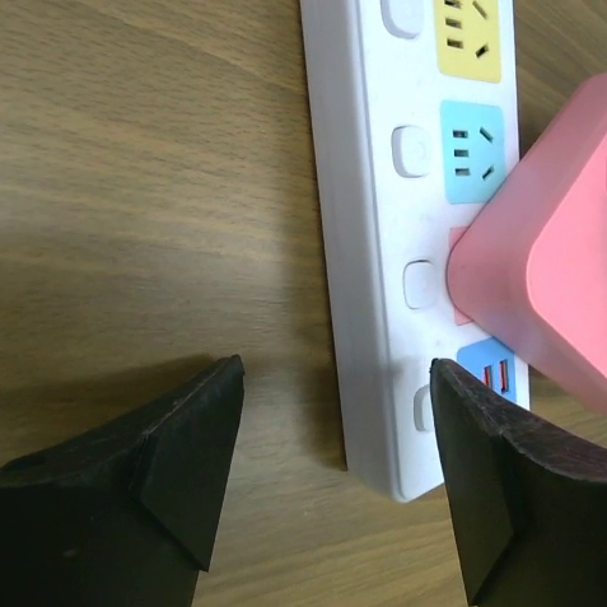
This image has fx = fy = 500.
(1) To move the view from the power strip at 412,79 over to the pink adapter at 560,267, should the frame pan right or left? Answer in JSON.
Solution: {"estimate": "right"}
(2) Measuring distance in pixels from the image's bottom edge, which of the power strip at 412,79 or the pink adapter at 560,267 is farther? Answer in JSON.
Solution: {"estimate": "the power strip"}
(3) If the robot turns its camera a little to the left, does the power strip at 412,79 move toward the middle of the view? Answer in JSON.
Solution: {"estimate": "no"}
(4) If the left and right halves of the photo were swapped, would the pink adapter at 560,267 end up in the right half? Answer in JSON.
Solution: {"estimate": "no"}
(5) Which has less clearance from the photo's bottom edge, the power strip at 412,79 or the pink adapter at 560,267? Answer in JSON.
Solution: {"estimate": "the pink adapter"}
